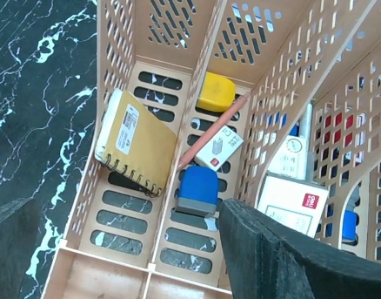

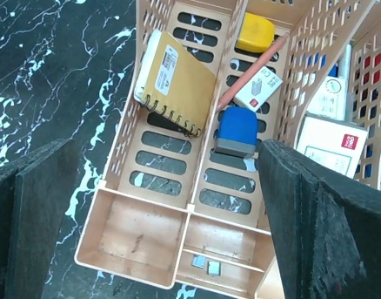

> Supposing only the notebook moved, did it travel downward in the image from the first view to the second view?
no
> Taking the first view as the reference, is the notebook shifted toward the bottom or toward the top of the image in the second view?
toward the top
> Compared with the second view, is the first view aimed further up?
yes
